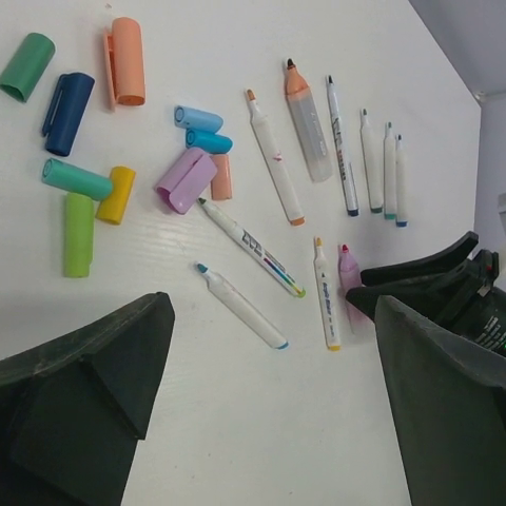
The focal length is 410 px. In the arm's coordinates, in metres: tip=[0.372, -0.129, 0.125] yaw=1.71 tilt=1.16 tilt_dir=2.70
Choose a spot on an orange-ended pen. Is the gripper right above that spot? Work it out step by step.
Orange-ended pen: pixel (297, 92)
Spot straight below the gripper: (108, 283)
Gap right in the picture: about 0.151 m
Gap up in the picture: about 0.146 m
Picture right, in the arm's axes = (cos(yaw), sin(yaw)) = (cos(1.71), sin(1.71)) = (-0.139, 0.990)
Picture up, in the arm's axes = (-sin(yaw), cos(yaw)) = (-0.990, -0.139)
Move = gap right * picture right + gap up * picture up = 0.151 * (-0.139, 0.990) + 0.146 * (-0.990, -0.139) = (-0.166, 0.129) m
Goal = tip + move = (0.372, -0.129) + (-0.166, 0.129) = (0.206, 0.000) m
Length of the move = sqrt((-0.166)^2 + 0.129^2) = 0.210 m
Lined up (within 0.02 m)? 0.210 >= 0.02, so no
